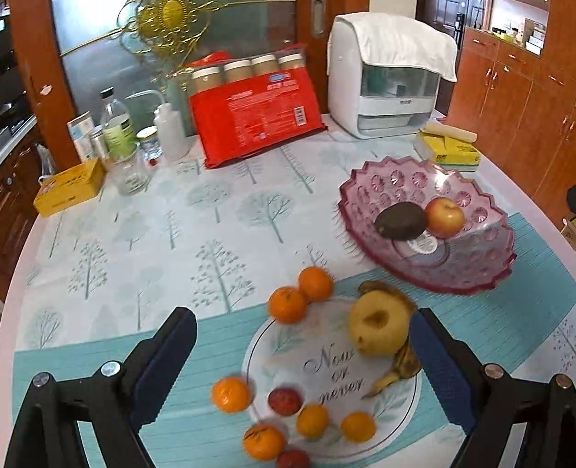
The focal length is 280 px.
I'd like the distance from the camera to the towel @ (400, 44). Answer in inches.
approx. 18 inches
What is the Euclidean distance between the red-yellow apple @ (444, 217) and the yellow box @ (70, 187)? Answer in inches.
approx. 29 inches
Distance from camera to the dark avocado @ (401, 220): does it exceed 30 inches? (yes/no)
no
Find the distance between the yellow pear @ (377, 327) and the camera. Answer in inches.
approx. 10 inches
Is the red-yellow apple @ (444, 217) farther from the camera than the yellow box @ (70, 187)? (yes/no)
no
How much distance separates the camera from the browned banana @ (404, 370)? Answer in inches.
approx. 10 inches
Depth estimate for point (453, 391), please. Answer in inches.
approx. 3 inches
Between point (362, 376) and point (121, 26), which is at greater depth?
point (121, 26)
